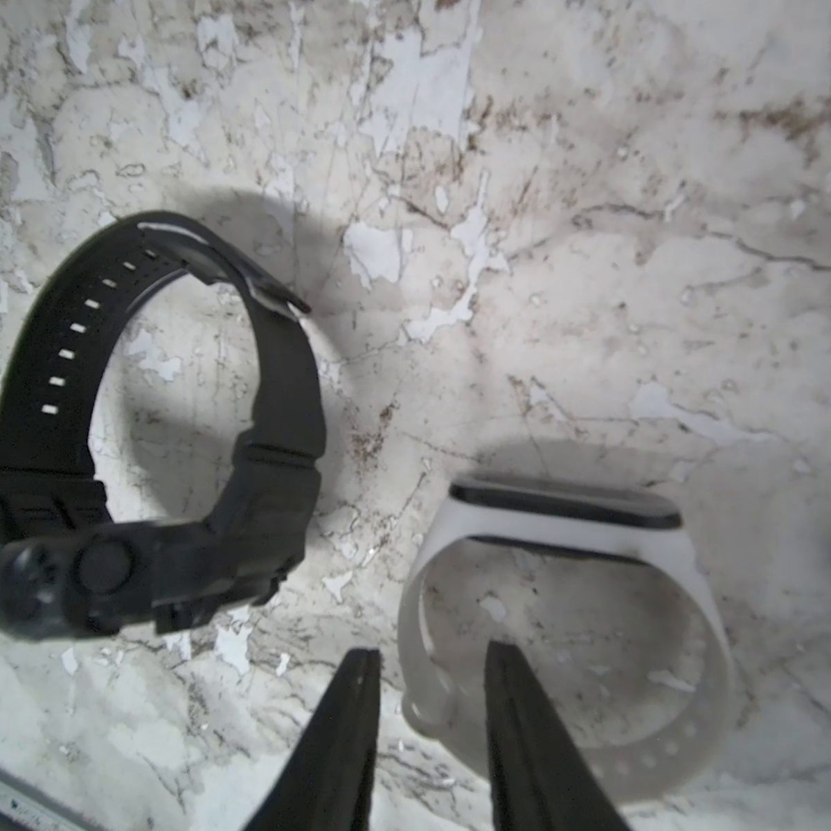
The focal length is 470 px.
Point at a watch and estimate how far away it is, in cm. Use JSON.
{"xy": [80, 573], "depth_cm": 7.5}
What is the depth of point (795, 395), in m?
0.095
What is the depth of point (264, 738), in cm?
12.9
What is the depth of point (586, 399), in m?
0.104
